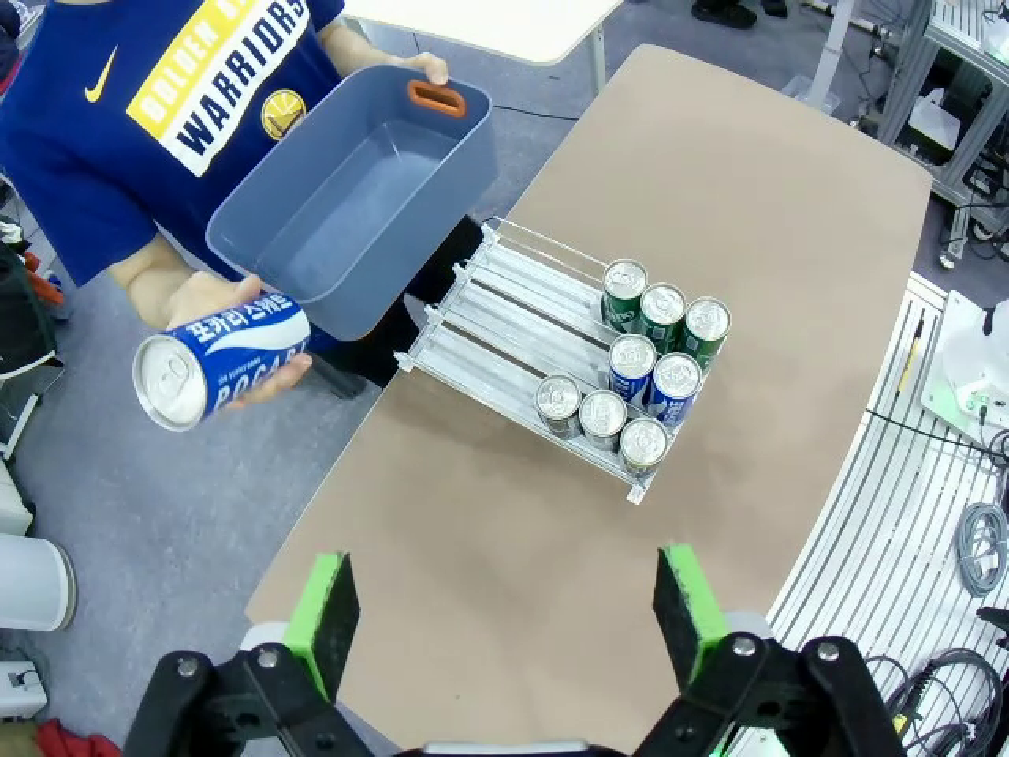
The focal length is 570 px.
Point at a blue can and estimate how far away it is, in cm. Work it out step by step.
Location: (673, 390)
Opposite edges: (652, 379), (692, 399)
Span in pixels = √((692 - 652)² + (399 - 379)²) = 45 px
Physical span ≈ 4.7 cm
Depth = focal length × physical span / span in pixels = 570 × 4.7 / 45 = 59.5 cm
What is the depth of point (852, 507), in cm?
75.2
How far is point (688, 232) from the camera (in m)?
0.785
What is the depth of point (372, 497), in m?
0.746
